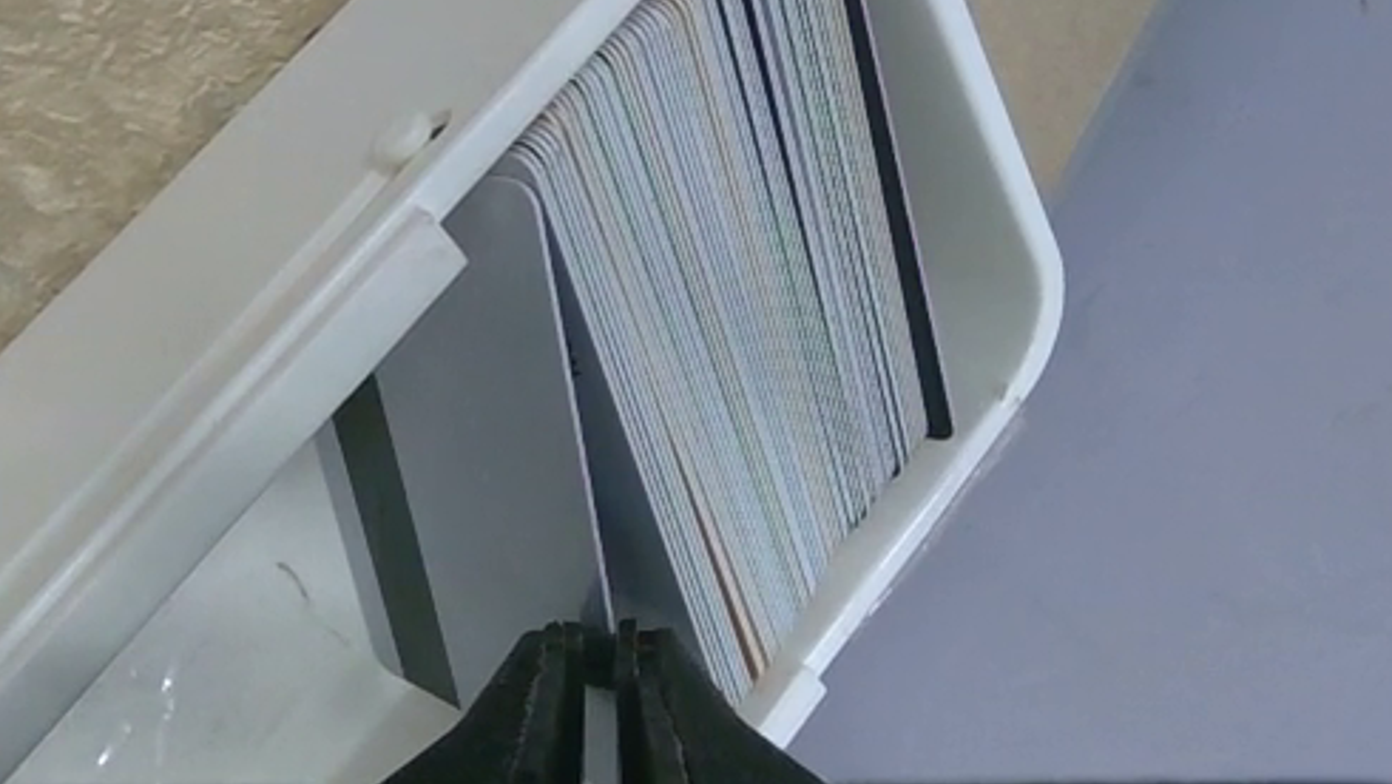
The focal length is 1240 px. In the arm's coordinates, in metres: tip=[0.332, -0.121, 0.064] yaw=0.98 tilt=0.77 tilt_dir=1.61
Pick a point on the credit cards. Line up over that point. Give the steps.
Credit cards: pixel (754, 248)
Spot straight below the gripper: (472, 591)
Gap right in the picture ≈ 0.023 m
Gap up in the picture ≈ 0.049 m
Picture right, in the arm's axes = (cos(yaw), sin(yaw)) = (cos(0.98), sin(0.98)) = (0.557, 0.830)
Picture up, in the arm's axes = (-sin(yaw), cos(yaw)) = (-0.830, 0.557)
Move = gap right × picture right + gap up × picture up = 0.023 × (0.557, 0.830) + 0.049 × (-0.830, 0.557) = (-0.028, 0.046) m
Target = tip + move = (0.332, -0.121) + (-0.028, 0.046) = (0.304, -0.075) m
Length of the move = √((-0.028)² + 0.046²) = 0.054 m
Lined up to begin with (within 0.02 m)? 0.054 ≥ 0.02, so no
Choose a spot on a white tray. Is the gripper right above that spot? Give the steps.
White tray: pixel (245, 248)
Spot straight below the gripper: (472, 591)
Gap right in the picture ≈ -0.031 m
Gap up in the picture ≈ 0.053 m
Picture right, in the arm's axes = (cos(yaw), sin(yaw)) = (cos(0.98), sin(0.98)) = (0.557, 0.830)
Picture up, in the arm's axes = (-sin(yaw), cos(yaw)) = (-0.830, 0.557)
Move = gap right × picture right + gap up × picture up = -0.031 × (0.557, 0.830) + 0.053 × (-0.830, 0.557) = (-0.061, 0.004) m
Target = tip + move = (0.332, -0.121) + (-0.061, 0.004) = (0.271, -0.117) m
Length of the move = √((-0.061)² + 0.004²) = 0.061 m
Lined up (within 0.02 m)? 0.061 ≥ 0.02, so no
